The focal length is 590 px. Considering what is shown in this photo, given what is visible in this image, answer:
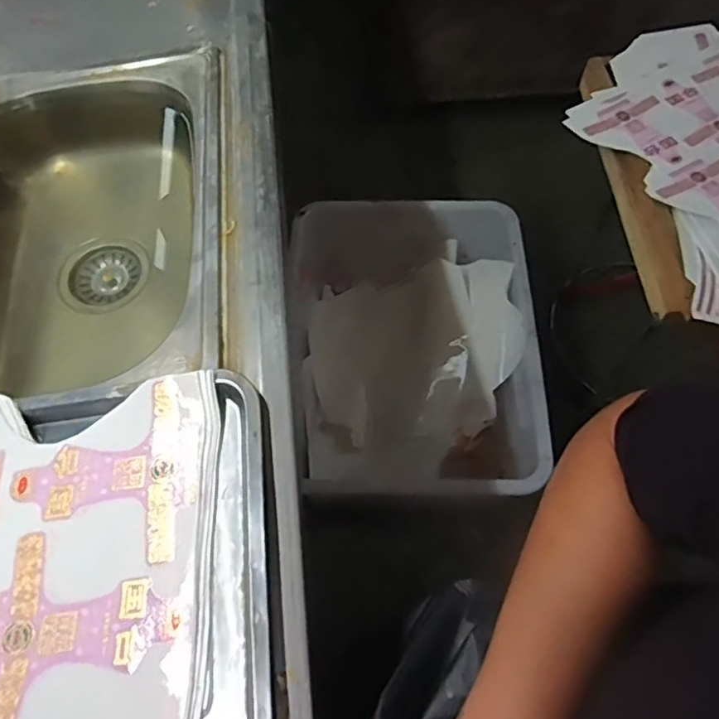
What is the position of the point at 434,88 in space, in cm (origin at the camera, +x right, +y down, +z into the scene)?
(25.5, -92.3, 195.4)

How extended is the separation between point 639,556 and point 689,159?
71.4 cm

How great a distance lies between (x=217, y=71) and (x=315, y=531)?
74.8cm

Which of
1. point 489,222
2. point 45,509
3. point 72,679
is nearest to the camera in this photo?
point 72,679

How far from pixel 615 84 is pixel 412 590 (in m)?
0.924

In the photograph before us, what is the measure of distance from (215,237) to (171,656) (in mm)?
355

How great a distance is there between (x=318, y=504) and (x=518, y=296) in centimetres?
51.5

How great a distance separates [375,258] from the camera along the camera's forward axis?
1.161 m

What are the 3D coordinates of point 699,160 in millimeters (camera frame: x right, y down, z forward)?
(489, -287, 824)

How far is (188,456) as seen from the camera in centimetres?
46.8

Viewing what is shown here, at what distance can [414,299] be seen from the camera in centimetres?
106.0

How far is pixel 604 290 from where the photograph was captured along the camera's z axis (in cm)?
127.1

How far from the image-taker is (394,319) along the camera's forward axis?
1.069 meters

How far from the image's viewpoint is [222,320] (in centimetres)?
52.6

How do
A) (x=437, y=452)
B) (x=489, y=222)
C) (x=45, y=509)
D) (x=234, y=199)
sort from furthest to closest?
1. (x=489, y=222)
2. (x=437, y=452)
3. (x=234, y=199)
4. (x=45, y=509)

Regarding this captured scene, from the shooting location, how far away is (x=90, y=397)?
0.502 meters

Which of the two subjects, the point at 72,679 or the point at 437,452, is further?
the point at 437,452

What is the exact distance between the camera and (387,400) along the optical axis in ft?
3.422

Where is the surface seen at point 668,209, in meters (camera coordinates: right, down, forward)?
(0.426, -0.208, 0.794)

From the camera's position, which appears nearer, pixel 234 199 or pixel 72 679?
pixel 72 679

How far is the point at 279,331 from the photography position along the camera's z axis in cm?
51.6

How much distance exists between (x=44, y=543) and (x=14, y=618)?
50 millimetres

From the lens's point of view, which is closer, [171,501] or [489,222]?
[171,501]
